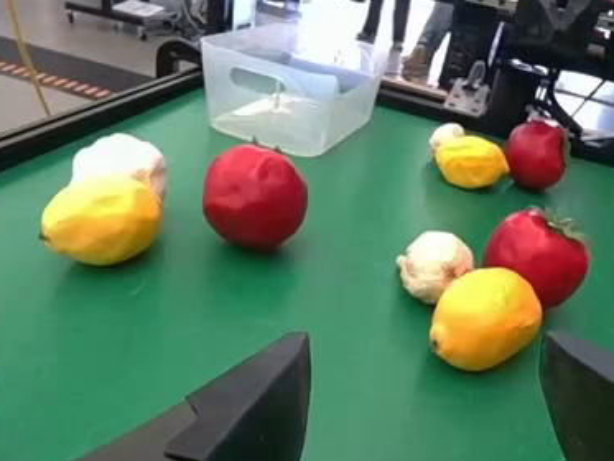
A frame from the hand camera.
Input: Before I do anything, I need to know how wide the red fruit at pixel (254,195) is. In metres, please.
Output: 0.065 m
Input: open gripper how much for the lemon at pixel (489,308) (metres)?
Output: 0.069 m
